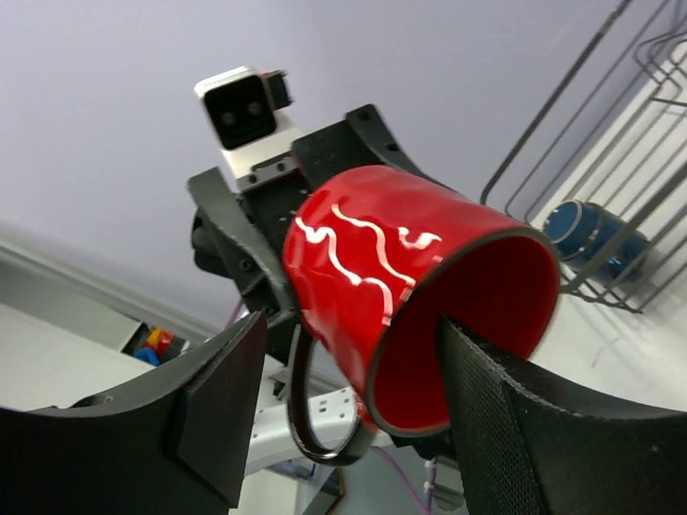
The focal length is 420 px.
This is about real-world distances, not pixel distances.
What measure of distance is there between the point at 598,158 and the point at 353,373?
1.854 feet

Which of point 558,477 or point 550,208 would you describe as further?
point 550,208

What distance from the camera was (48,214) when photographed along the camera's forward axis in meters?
0.668

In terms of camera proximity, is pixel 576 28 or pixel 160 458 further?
pixel 576 28

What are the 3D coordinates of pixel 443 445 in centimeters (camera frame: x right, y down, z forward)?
(10.2, 20.1, 46.5)

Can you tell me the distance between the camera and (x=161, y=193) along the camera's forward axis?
0.653 m

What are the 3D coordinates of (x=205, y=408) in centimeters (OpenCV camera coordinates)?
(-3.1, 3.1, 8.9)

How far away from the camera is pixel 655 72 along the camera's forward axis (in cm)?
53.9

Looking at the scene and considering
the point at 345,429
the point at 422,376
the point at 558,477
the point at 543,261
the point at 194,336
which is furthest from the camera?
the point at 194,336

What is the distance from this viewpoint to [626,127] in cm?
53.5

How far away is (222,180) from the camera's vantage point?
24.8 centimetres

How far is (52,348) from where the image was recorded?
2.540 meters

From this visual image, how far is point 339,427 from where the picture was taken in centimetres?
46.1

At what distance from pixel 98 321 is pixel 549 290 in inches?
128.57

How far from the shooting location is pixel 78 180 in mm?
642

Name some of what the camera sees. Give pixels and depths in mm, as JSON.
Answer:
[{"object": "mug", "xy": [413, 291], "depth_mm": 122}, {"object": "dark blue cup", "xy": [585, 237], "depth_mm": 389}]

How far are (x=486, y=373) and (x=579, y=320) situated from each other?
439mm

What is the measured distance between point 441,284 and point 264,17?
0.503 metres
